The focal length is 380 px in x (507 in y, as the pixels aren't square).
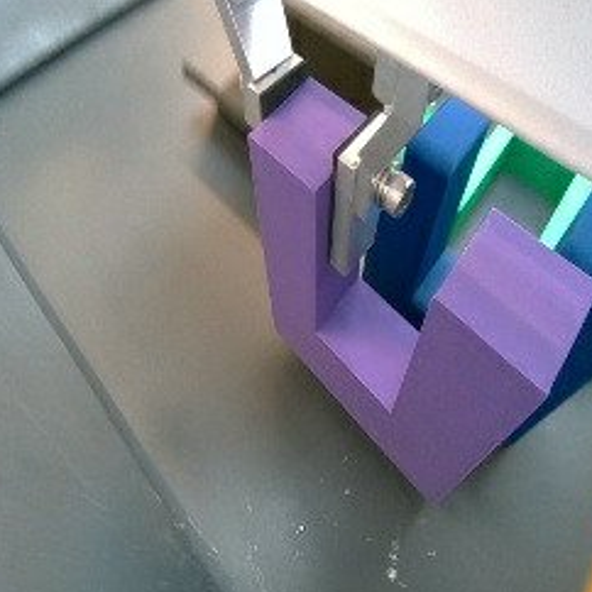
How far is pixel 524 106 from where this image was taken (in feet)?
0.205

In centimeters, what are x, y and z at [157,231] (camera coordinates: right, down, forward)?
(-9.5, -3.4, 26.1)

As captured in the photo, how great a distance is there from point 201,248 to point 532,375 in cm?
20.6

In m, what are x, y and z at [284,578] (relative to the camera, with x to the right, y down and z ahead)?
(-0.005, 0.098, 0.177)

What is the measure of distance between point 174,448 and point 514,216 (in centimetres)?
24.3

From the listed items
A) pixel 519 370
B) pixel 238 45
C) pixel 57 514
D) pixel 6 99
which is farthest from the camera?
pixel 6 99

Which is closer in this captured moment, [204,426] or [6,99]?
[204,426]

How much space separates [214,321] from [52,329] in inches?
3.69

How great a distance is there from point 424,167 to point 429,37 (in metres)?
0.081

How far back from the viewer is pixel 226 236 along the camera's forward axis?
0.847 ft

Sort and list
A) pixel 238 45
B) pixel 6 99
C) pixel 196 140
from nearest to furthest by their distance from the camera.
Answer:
1. pixel 238 45
2. pixel 196 140
3. pixel 6 99

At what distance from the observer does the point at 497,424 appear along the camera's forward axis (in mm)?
107

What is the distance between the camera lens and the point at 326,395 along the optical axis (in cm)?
21.1

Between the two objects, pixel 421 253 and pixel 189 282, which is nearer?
pixel 421 253

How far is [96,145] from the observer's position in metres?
0.298

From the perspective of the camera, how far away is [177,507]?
190 mm

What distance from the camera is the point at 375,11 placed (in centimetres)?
7.4

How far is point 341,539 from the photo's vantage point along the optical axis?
18.3cm

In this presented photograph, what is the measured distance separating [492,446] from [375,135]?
0.253 ft

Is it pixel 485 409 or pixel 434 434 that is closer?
pixel 485 409

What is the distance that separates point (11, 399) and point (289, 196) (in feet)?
0.504

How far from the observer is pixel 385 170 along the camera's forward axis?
0.110 metres

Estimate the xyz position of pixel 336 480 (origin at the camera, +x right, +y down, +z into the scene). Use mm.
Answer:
(20, 70, 193)
